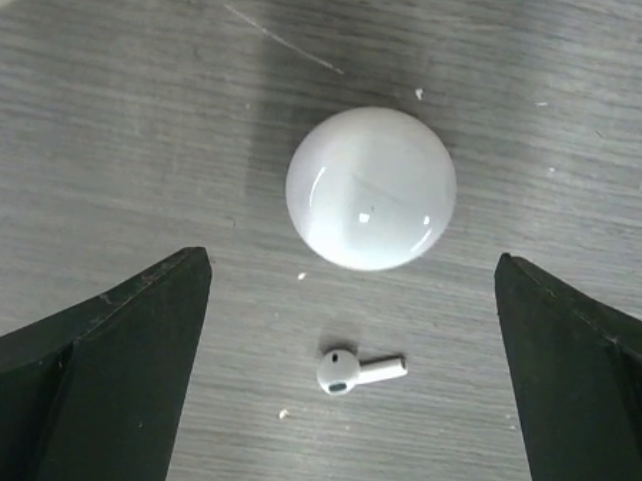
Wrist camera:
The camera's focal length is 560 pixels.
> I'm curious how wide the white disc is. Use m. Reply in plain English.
For the white disc, the width is 0.047 metres.
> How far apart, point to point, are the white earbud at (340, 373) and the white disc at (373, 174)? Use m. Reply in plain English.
The white disc at (373, 174) lies at a distance from the white earbud at (340, 373) of about 0.079 metres.
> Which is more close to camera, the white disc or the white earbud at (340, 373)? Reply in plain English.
Measured from the camera, the closer of the white disc and the white earbud at (340, 373) is the white disc.
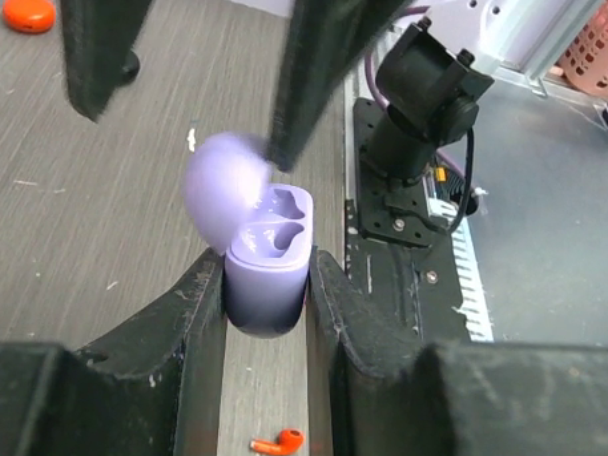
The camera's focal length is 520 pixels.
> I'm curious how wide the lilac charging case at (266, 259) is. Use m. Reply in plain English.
For the lilac charging case at (266, 259), the width is 0.019 metres.
